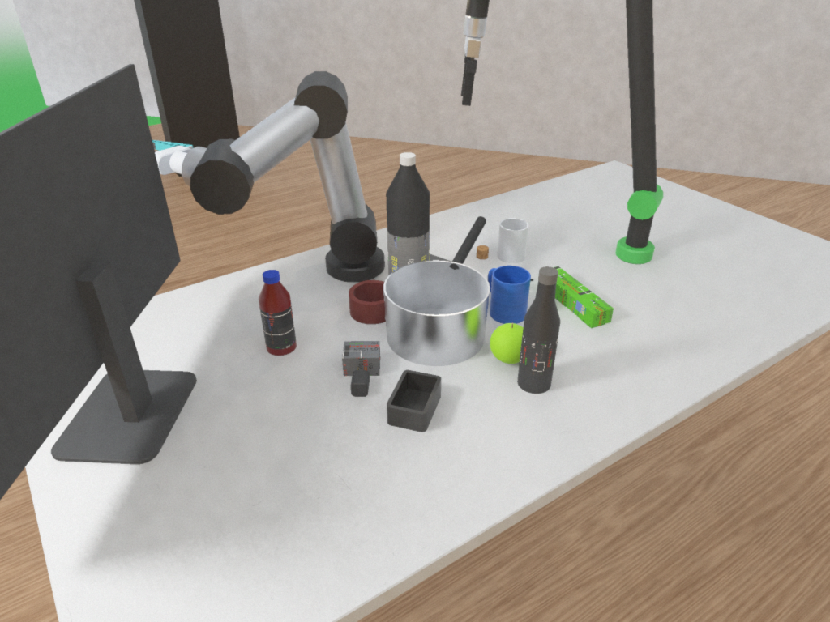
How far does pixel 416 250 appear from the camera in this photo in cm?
129.8

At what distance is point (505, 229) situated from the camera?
57.77 inches

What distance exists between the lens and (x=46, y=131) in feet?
2.712

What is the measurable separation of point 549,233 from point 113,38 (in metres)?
4.820

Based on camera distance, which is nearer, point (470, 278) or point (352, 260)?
point (470, 278)

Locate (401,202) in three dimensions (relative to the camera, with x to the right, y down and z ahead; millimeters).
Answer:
(-26, -211, 1238)

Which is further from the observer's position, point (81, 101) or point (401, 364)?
point (401, 364)

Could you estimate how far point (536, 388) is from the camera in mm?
1110

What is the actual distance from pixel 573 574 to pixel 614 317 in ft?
2.776

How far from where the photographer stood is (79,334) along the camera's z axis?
35.96 inches

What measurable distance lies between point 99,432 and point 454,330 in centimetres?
61.2

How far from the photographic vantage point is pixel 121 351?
981 millimetres

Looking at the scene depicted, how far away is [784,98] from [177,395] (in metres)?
4.116

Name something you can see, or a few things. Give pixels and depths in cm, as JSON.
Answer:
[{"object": "bottle", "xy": [276, 315], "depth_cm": 116.0}]

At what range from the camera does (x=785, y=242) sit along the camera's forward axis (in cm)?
159.0

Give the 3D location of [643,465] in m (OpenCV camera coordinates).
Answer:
(0.751, 0.508, 2.096)

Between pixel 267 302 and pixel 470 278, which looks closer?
pixel 267 302

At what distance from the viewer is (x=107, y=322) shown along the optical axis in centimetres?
93.9
